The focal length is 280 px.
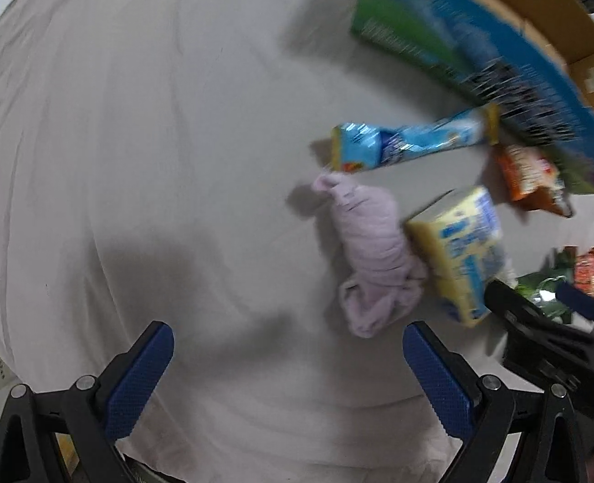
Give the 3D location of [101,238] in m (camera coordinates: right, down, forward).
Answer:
(-0.137, -0.002, 0.162)

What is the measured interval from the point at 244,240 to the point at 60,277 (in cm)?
15.5

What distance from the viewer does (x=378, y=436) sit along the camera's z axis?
0.187m

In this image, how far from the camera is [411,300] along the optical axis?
0.179 metres

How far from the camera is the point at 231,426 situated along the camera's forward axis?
7.15 inches

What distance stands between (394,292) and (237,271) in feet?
0.342

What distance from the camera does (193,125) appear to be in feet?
0.535

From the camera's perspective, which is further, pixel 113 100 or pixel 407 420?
pixel 407 420

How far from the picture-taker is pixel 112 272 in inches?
6.48

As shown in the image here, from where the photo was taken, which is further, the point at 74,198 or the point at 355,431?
the point at 355,431

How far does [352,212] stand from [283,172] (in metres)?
0.050

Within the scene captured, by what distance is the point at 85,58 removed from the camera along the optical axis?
0.148m

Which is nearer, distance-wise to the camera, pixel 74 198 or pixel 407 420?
pixel 74 198

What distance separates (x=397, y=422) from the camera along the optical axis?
0.615 feet

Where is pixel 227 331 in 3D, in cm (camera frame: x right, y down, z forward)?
(-4.5, 5.9, 17.2)

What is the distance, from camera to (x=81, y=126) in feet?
0.505

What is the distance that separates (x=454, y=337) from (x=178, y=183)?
0.241 metres

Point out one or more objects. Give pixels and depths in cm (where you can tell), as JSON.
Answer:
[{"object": "grey cloth", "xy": [125, 159], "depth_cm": 16.0}, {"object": "tabletop", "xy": [112, 122], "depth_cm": 15.7}, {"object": "yellow pack", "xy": [463, 250]}]
